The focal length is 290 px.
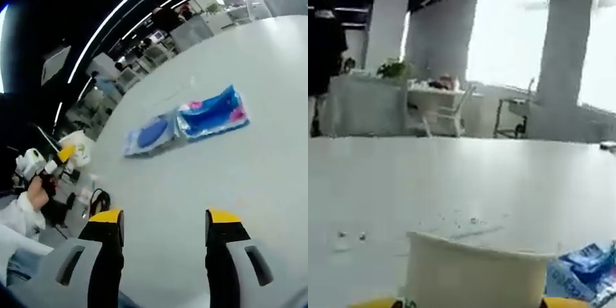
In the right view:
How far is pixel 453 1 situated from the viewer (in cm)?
491.4

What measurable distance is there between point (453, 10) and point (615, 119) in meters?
3.850

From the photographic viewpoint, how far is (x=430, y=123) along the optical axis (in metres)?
2.949

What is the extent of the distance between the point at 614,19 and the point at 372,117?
237.9 cm

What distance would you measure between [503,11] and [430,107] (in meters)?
1.782

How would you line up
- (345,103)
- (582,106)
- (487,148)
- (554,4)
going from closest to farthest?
1. (487,148)
2. (345,103)
3. (582,106)
4. (554,4)

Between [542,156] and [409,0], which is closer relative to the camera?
[542,156]

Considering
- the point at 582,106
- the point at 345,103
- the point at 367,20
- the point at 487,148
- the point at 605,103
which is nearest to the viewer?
the point at 487,148

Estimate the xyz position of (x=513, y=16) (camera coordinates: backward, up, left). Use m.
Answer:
(-3.598, 1.901, -0.694)

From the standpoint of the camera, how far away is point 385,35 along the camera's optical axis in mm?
5296

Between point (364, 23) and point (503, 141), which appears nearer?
point (503, 141)

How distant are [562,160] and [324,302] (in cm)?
93.2

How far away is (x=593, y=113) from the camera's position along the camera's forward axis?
254.1 centimetres

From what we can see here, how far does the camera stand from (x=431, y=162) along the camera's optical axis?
782 millimetres

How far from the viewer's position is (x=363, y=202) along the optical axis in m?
0.503

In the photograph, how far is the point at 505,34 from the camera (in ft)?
12.298

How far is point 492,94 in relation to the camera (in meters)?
3.952

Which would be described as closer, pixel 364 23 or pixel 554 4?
pixel 554 4

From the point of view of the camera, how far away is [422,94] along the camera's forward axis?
3572 mm

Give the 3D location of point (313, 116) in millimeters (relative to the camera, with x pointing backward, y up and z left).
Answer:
(-2388, 369, 1364)

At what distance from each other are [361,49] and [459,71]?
2248 mm

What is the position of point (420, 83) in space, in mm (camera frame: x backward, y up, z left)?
(-3731, 946, 561)

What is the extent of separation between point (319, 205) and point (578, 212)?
535 mm
